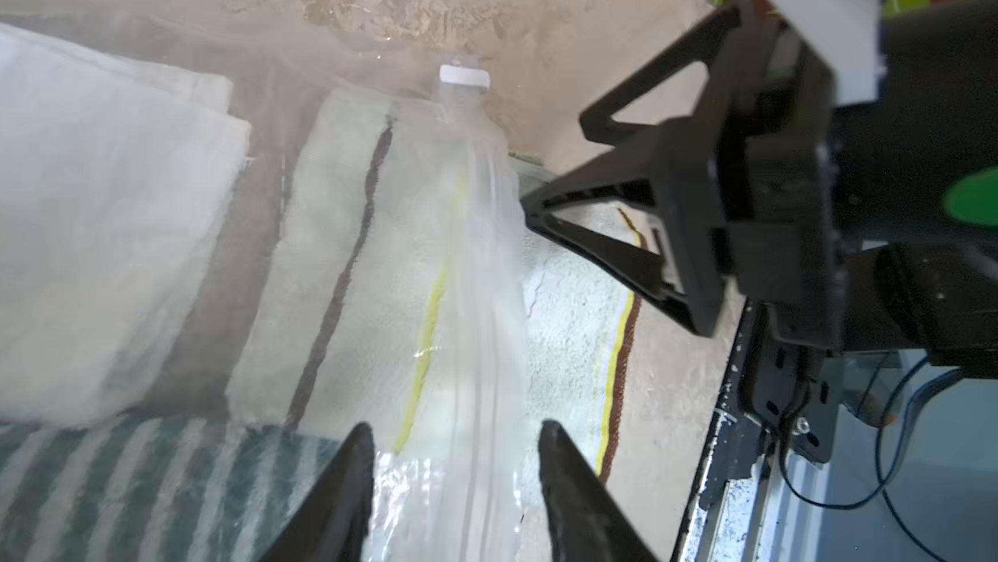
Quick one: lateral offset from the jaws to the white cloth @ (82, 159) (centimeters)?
left by 17 centimeters
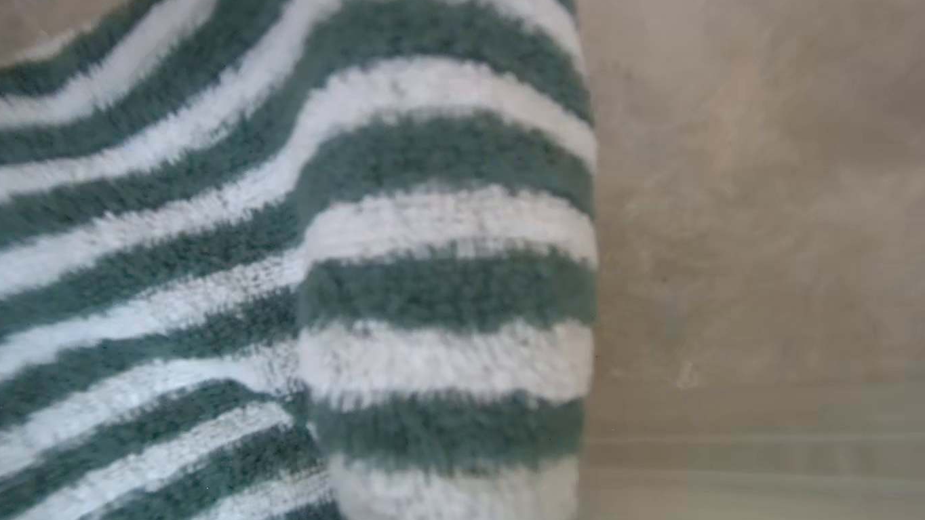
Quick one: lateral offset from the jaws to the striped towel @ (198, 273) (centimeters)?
left by 5 centimeters
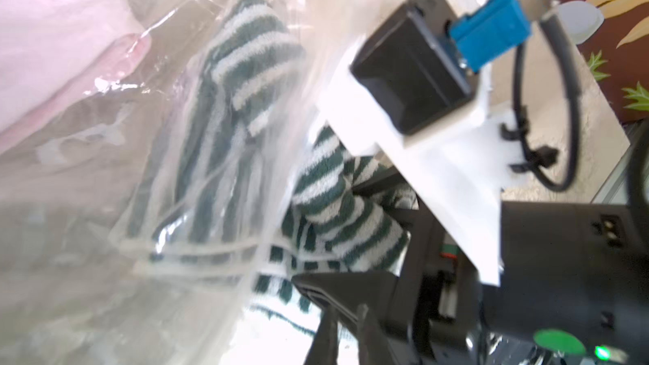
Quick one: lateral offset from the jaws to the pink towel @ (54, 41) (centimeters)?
left by 20 centimeters
